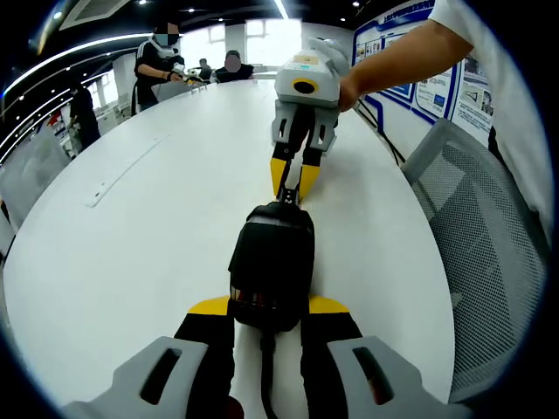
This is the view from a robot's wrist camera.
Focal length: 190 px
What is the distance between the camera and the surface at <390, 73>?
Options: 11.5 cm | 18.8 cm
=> 18.8 cm
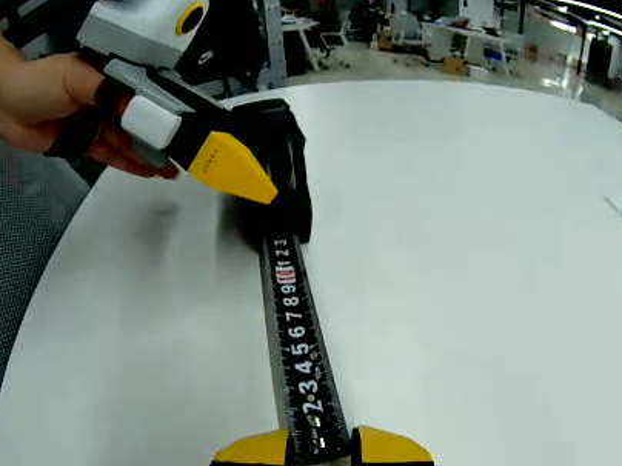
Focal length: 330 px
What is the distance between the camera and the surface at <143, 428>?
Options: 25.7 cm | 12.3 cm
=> 12.3 cm
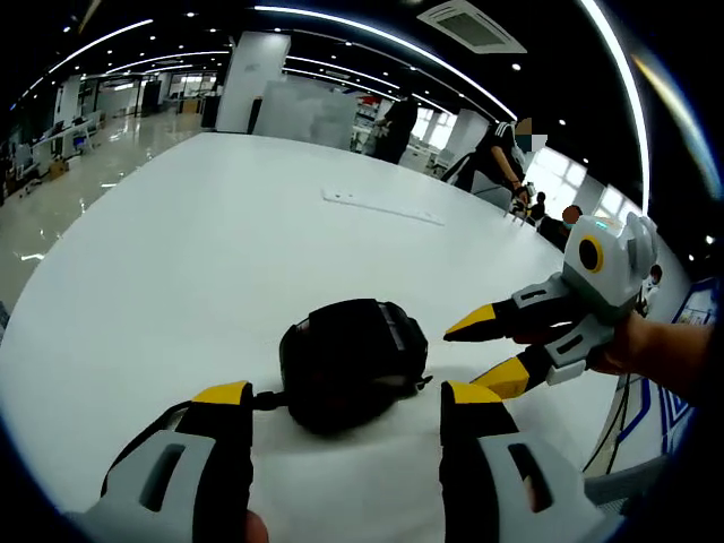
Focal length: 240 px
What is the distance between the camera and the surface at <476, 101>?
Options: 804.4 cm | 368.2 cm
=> 368.2 cm
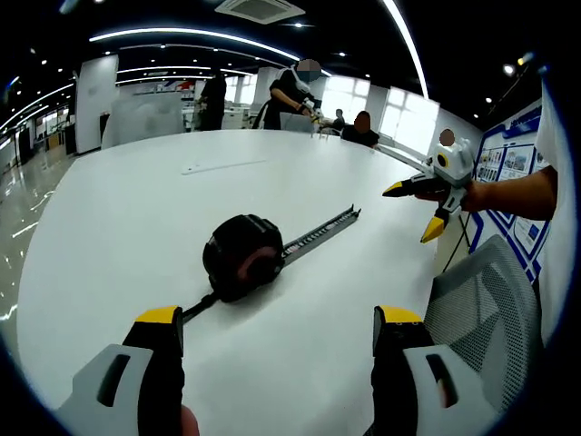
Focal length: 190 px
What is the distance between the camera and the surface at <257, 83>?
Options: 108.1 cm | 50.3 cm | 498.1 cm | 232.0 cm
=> 498.1 cm
